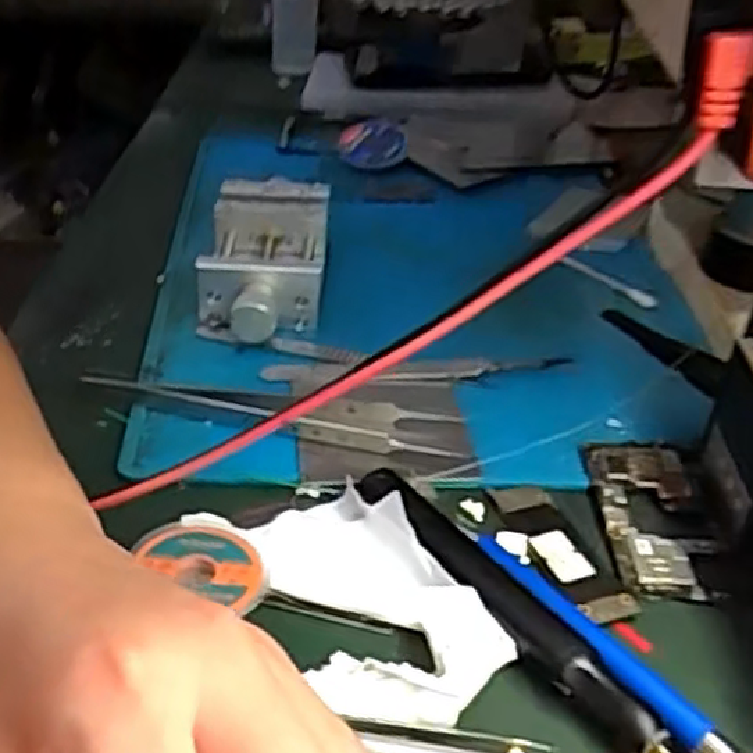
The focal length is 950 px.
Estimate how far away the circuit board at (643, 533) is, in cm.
32.6
